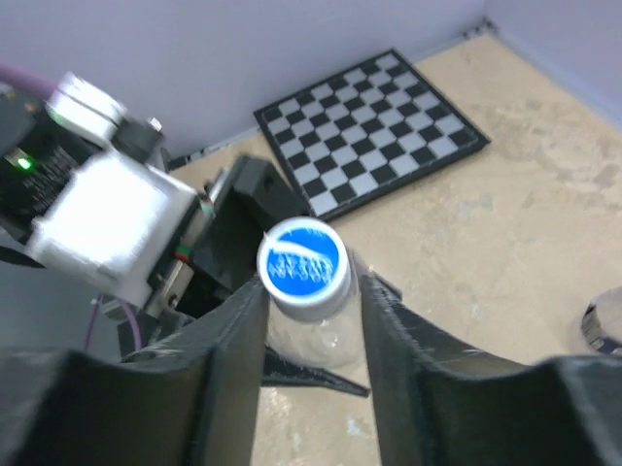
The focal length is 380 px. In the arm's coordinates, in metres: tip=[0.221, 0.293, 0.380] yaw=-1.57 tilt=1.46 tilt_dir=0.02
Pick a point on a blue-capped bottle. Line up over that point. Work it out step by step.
Blue-capped bottle: pixel (307, 269)
Where the gripper would land: (315, 284)
Gap right in the picture ≈ 0.004 m
Gap up in the picture ≈ -0.009 m (measured in the arm's xy plane; from this camera angle, the point appears above the landing spot)
Picture right, in the arm's axes = (cos(yaw), sin(yaw)) = (cos(-1.57), sin(-1.57)) = (0.001, -1.000)
Picture up, in the arm's axes = (-sin(yaw), cos(yaw)) = (1.000, 0.001)
Move = gap right × picture right + gap up × picture up = 0.004 × (0.001, -1.000) + (-0.009) × (1.000, 0.001) = (-0.009, -0.004) m
Goal = tip + move = (0.221, 0.293) + (-0.009, -0.004) = (0.212, 0.289) m
Distance to move = √((-0.009)² + (-0.004)²) = 0.010 m
Lined up to begin with (within 0.02 m)? 0.010 < 0.02, so yes
